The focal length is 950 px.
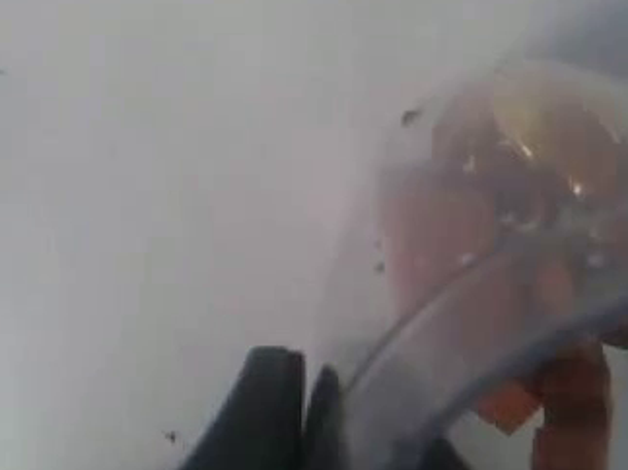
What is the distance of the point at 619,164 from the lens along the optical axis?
0.237 meters

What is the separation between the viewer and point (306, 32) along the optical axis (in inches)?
8.64

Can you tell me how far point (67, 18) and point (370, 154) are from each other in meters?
0.077

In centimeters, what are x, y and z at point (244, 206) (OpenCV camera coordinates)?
(-1.7, -0.7, 22.7)

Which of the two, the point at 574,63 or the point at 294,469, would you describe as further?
the point at 574,63

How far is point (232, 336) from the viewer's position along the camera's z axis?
0.235m

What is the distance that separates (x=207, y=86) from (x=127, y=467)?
0.095 metres

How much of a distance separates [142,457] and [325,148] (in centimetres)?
8.7

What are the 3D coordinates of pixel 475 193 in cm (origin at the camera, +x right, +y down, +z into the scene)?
(3.9, -1.0, 23.3)

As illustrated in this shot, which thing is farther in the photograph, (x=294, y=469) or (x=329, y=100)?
(x=329, y=100)

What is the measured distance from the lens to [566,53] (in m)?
0.231

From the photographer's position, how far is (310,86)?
8.77 inches

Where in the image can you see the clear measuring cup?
(599, 259)

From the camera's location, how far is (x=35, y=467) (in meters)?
0.234

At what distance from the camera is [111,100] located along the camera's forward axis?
0.709 feet

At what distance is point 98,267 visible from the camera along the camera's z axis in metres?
0.225

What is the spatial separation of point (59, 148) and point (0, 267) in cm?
3.1
